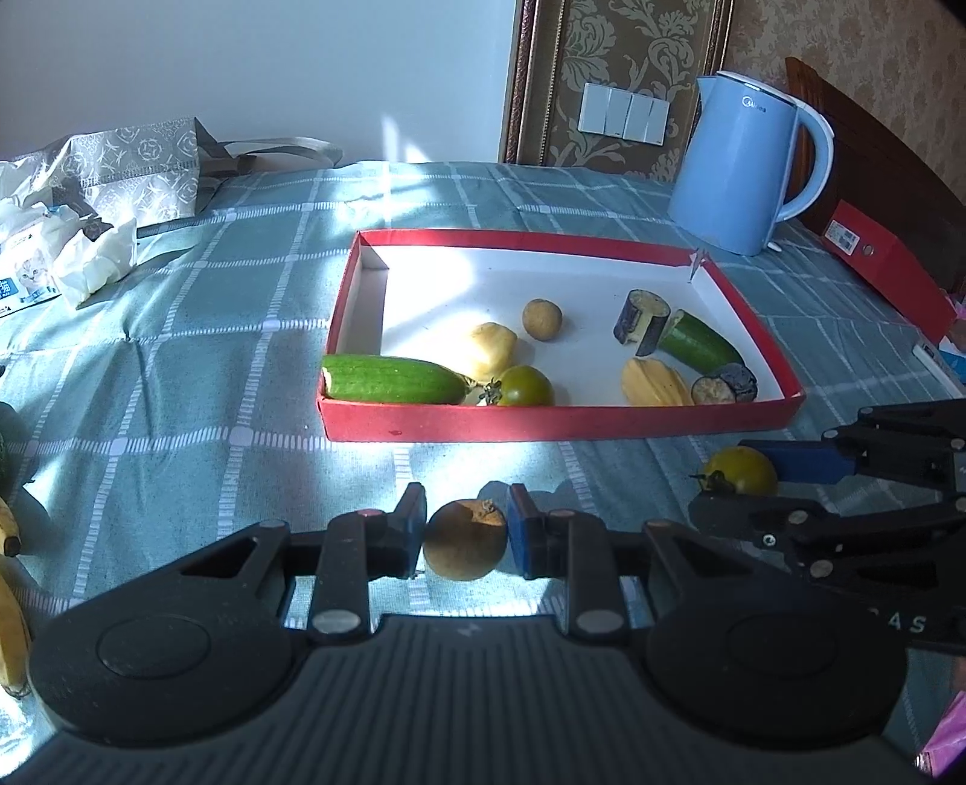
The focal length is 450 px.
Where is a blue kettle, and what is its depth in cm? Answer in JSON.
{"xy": [736, 167], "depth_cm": 44.2}
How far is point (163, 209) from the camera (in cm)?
39.2
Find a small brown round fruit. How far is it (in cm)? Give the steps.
Location: (541, 314)
Edges: (522, 315), (562, 325)
Span in the image = sqrt((562 - 522)^2 + (325 - 315)^2) = 41 px
Physical span: about 2.7 cm
Depth = focal length * physical span / span in the image = 450 * 2.7 / 41 = 29.6 cm
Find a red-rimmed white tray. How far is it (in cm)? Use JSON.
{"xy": [414, 287], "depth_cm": 34.2}
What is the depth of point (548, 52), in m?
0.551
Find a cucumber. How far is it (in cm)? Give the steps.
Location: (354, 377)
Edges: (323, 376), (466, 382)
Span in the image = sqrt((466 - 323)^2 + (382 - 376)^2) = 143 px
Physical span: about 7.7 cm
Depth = focal length * physical span / span in the image = 450 * 7.7 / 143 = 24.2 cm
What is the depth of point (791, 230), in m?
0.638
